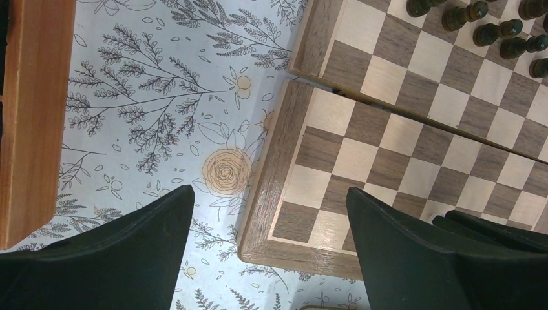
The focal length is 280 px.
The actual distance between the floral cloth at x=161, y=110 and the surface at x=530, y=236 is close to 26 centimetres.
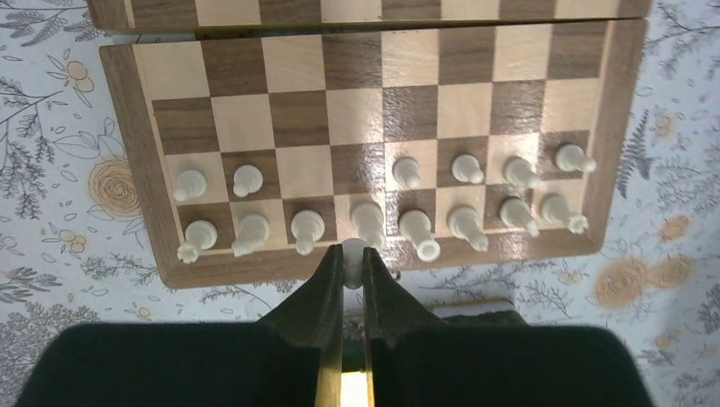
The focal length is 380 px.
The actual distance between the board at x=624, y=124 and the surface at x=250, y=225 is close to 23 centimetres.
